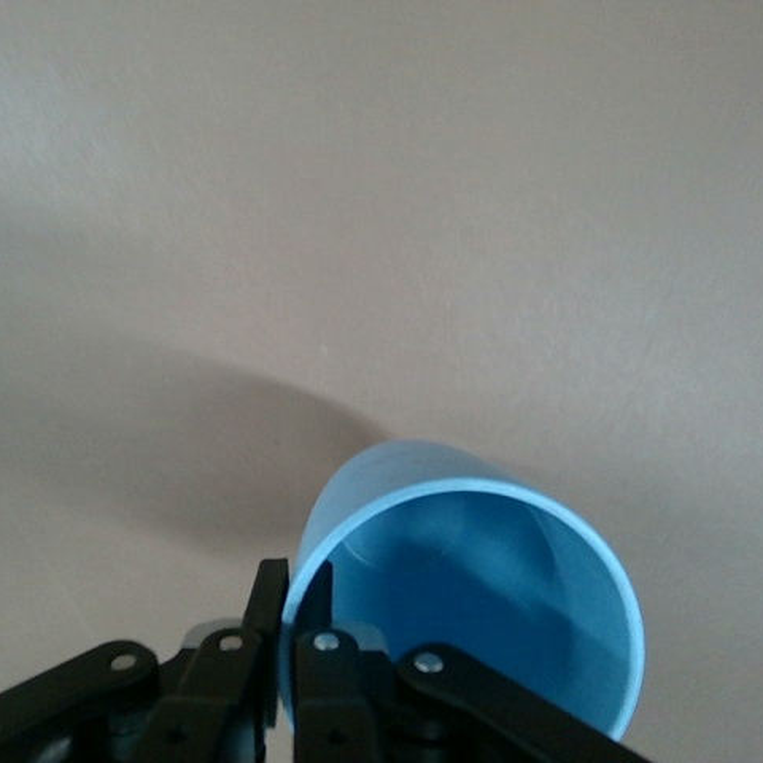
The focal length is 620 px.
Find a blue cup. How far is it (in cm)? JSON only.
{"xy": [449, 552], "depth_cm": 22.6}
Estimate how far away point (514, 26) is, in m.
0.234
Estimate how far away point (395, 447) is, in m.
0.226
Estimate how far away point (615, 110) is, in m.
0.240
